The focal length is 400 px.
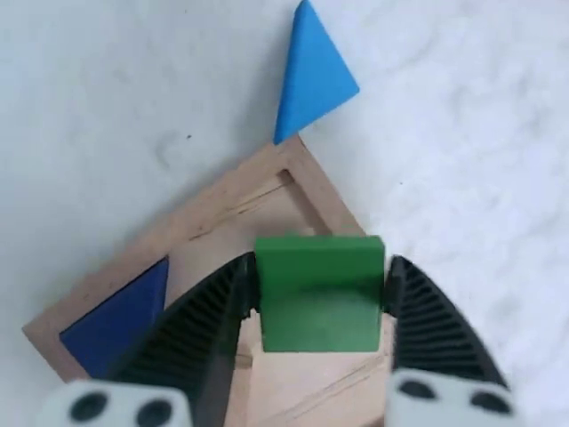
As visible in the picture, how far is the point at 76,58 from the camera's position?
133mm

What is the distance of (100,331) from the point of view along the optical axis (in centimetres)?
14.2

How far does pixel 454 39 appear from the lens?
13.1 cm

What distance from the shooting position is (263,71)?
133mm

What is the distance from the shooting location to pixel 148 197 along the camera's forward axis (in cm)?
14.0

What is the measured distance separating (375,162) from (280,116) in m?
0.037

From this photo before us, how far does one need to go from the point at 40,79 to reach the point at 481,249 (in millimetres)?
162

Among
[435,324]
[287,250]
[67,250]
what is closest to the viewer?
[435,324]

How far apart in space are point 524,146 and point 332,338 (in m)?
0.092

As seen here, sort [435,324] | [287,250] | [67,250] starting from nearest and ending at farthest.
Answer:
[435,324] < [287,250] < [67,250]

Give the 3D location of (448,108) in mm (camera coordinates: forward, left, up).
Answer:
(135, -52, 35)

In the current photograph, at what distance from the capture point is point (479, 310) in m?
0.147

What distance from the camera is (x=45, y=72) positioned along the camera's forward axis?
0.441 ft

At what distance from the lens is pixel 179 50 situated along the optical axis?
5.21 inches

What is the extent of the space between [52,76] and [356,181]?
109 mm

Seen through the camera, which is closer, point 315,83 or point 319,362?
point 315,83

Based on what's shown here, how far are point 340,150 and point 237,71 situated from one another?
0.141 ft

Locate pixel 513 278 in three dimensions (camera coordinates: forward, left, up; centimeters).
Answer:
(14.4, -7.8, -2.3)

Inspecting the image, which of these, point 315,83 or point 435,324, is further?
point 315,83

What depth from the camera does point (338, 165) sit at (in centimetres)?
13.8

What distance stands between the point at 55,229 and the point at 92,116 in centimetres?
4.2

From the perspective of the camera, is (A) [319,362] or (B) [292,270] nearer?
(B) [292,270]

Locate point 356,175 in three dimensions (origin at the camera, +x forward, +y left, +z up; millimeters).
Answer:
(139, -21, 13)
